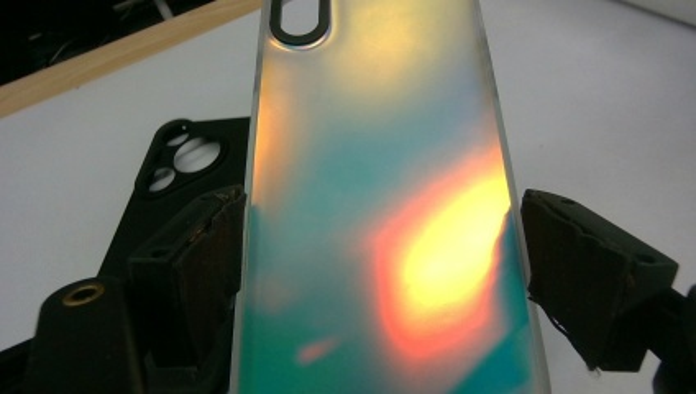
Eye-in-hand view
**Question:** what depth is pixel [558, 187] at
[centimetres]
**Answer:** 18.8 centimetres

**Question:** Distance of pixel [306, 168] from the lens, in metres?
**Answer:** 0.102 metres

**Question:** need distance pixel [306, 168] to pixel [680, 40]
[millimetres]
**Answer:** 296 millimetres

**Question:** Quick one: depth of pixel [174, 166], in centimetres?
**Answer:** 21.2 centimetres

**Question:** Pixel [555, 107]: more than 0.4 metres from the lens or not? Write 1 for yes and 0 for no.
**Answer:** 0

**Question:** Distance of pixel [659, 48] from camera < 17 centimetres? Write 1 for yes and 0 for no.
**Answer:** 0

